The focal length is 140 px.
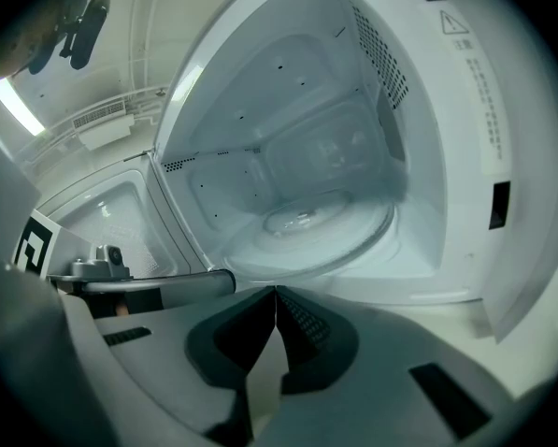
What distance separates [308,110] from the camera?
234 millimetres

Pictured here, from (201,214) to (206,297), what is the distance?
181mm

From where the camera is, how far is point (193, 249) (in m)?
0.213

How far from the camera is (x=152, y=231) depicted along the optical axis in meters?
0.173

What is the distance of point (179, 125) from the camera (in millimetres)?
119

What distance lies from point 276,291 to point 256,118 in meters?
0.280

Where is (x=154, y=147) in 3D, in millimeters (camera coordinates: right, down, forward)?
(-197, -121, 162)

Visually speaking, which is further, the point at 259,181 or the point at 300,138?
the point at 259,181

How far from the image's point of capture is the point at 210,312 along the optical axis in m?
0.065

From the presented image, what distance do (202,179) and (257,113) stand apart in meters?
0.156

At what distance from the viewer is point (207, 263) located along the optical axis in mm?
224

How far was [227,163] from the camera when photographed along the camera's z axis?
28.6cm

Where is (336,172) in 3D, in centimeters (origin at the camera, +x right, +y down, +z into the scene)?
(12.9, -11.3, 29.2)

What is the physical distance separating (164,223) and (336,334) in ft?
0.817

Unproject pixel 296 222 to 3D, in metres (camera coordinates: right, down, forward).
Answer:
(0.027, -0.002, 0.215)

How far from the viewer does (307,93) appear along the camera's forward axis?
0.182 metres

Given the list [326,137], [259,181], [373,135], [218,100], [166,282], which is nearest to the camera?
[166,282]

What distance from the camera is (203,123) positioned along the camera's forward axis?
0.479ft

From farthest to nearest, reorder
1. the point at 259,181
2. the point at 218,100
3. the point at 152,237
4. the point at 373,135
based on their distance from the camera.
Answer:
1. the point at 259,181
2. the point at 373,135
3. the point at 152,237
4. the point at 218,100

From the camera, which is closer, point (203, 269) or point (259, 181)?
point (203, 269)

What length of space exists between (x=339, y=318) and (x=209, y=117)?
232mm

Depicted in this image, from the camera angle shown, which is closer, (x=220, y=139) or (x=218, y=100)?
(x=218, y=100)

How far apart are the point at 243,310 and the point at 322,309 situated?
0.044 m
